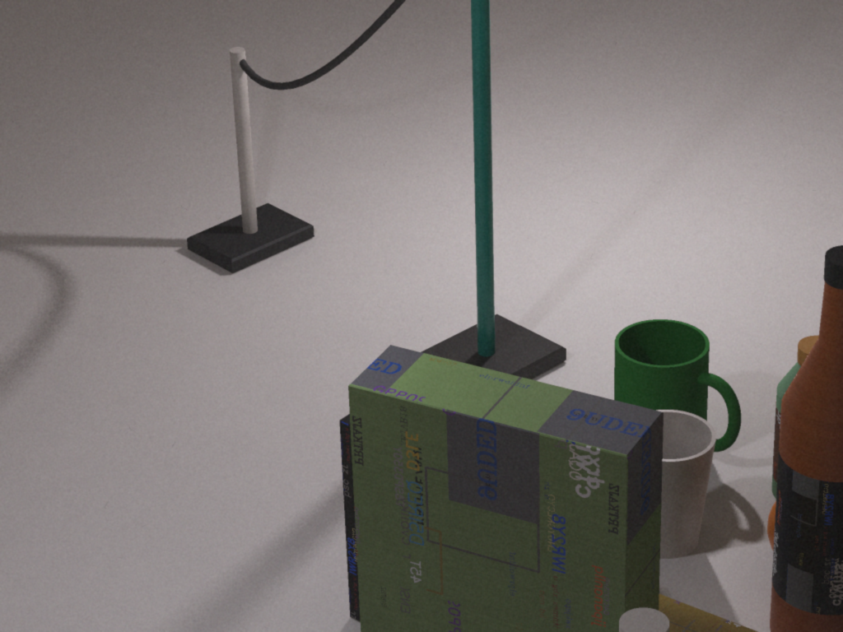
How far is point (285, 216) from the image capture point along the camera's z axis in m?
2.274

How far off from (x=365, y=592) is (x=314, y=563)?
23.5 centimetres

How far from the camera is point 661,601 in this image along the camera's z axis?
5.411ft

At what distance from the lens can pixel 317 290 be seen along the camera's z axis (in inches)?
85.93

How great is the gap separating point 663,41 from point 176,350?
0.782 m

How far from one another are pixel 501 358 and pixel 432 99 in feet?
1.793

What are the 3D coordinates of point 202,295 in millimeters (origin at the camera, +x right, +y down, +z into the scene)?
(-195, -18, 2180)

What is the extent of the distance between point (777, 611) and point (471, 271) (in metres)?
0.586

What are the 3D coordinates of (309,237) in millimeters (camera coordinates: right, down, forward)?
(-104, -73, 2262)

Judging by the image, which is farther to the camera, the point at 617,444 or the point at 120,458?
the point at 120,458

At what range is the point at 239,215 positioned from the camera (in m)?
2.279

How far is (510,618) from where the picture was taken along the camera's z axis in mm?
1542

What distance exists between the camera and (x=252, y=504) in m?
1.894

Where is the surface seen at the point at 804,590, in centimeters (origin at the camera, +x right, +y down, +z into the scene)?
(26.3, 18.9, 168.2)

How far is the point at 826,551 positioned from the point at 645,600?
0.629ft

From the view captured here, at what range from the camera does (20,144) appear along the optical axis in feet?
8.065

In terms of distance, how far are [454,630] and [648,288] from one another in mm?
664

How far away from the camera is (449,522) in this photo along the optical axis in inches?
60.21

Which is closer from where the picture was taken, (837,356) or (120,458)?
(837,356)

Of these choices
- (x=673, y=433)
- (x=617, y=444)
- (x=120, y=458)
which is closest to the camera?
(x=617, y=444)

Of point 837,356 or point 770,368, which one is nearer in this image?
point 837,356

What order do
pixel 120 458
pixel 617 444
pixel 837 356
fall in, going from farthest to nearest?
pixel 120 458 > pixel 837 356 > pixel 617 444

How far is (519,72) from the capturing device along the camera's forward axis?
257.3cm
